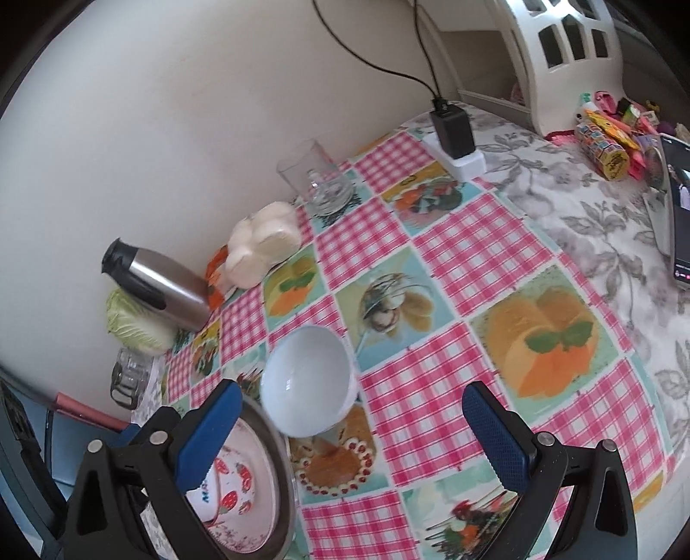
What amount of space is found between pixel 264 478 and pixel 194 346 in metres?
0.379

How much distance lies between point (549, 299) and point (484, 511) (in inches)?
7.80

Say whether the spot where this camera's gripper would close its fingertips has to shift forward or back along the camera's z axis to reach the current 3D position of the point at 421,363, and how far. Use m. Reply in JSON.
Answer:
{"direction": "forward", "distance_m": 0.114}

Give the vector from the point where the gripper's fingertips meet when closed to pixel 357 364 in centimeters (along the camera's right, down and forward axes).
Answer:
(0.8, 2.9, 15.3)

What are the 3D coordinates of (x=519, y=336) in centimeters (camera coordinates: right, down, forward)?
(15.2, 2.9, 20.2)

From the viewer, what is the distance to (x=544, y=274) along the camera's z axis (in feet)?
0.679

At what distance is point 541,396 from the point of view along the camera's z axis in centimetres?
17.0

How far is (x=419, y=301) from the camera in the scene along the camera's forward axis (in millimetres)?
273

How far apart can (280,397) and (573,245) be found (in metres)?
0.355

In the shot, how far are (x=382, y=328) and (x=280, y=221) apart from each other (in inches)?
9.39

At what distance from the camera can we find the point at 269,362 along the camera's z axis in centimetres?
27.7

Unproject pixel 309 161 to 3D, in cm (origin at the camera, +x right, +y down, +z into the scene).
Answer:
(-5.9, -20.8, 34.4)

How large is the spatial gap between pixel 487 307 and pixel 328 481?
241 millimetres

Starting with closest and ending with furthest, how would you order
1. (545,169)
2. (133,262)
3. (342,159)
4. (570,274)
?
(570,274)
(545,169)
(133,262)
(342,159)

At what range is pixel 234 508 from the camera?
188mm

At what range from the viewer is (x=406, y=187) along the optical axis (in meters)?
0.358

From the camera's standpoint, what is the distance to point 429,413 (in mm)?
219

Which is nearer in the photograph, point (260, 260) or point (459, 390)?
point (459, 390)

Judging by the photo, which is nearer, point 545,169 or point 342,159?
point 545,169

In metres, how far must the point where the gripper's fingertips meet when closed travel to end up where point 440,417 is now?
0.132

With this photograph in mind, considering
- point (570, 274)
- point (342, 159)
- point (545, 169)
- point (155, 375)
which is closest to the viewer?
point (570, 274)

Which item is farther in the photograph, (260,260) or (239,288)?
(239,288)

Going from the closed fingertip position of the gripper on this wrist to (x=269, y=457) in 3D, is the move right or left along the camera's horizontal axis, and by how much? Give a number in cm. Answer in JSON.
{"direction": "left", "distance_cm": 7.9}

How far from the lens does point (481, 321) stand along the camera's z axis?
22.8 centimetres

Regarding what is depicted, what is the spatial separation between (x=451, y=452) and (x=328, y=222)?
1.224ft

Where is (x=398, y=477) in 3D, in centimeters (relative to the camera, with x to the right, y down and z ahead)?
(4.5, 15.9, 20.4)

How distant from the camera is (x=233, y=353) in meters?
0.407
